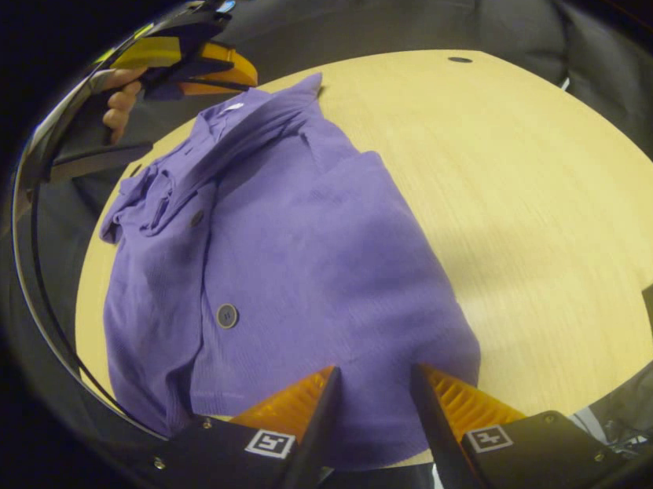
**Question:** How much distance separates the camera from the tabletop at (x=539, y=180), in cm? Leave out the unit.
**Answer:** 14.8

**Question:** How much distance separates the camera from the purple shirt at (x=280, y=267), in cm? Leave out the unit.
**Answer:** 18.8

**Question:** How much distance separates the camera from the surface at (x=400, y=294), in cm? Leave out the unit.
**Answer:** 13.2

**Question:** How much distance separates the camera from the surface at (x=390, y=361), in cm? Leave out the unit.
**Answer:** 12.0

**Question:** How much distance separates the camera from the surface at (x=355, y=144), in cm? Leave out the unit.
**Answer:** 23.6

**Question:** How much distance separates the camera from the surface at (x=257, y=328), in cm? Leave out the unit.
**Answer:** 17.0

